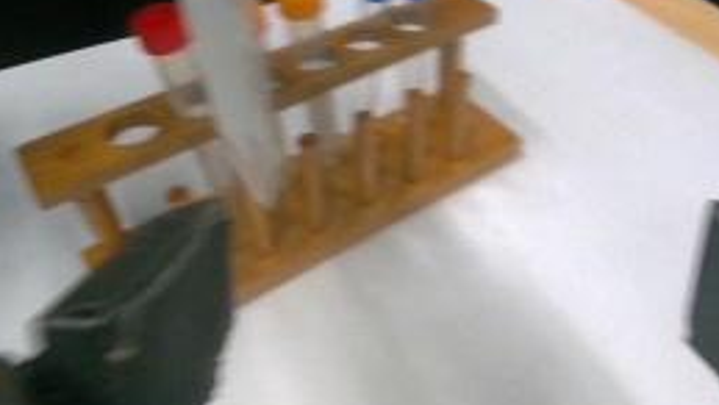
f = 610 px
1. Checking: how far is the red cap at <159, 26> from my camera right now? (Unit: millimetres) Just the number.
231
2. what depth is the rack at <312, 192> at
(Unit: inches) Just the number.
11.5
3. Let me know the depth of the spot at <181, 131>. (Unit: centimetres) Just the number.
25.9
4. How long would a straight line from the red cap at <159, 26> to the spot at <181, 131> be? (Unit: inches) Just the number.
1.8
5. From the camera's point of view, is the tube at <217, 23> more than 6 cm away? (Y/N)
Y.
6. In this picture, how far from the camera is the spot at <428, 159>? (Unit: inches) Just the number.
13.6
